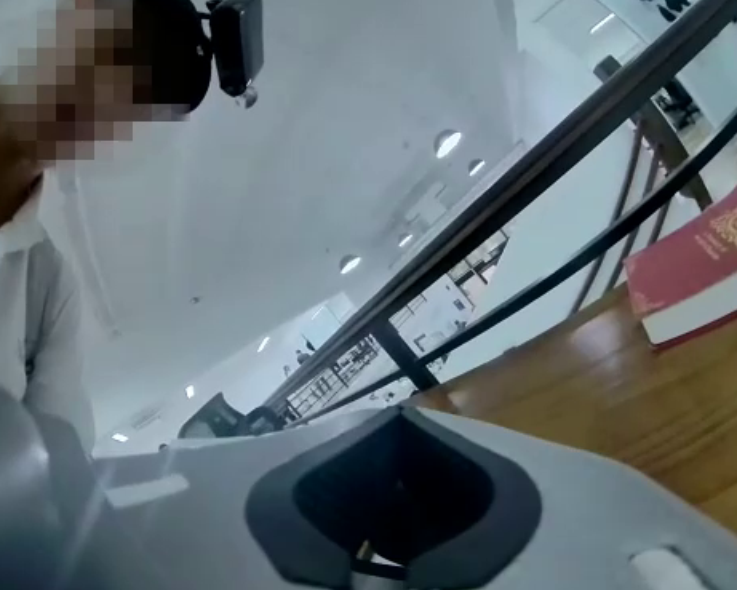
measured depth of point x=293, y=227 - 409 cm
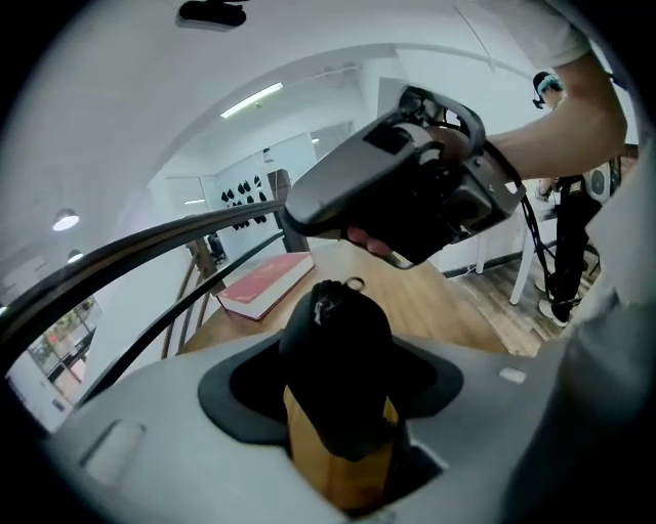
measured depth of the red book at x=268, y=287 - 34 cm
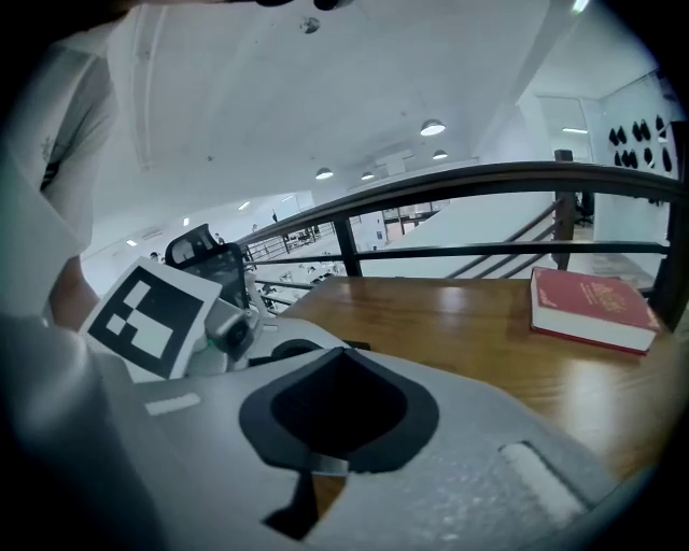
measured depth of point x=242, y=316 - 9 cm
